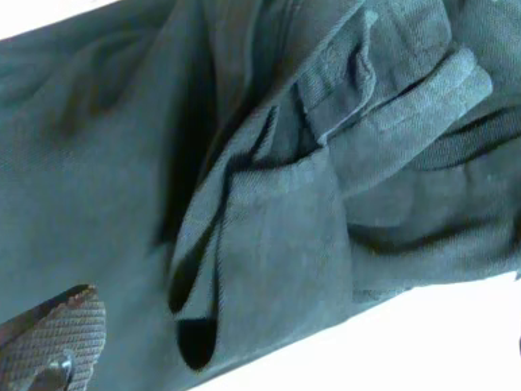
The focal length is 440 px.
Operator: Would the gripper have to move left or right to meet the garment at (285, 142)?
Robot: left
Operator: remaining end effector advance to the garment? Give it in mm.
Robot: 90 millimeters
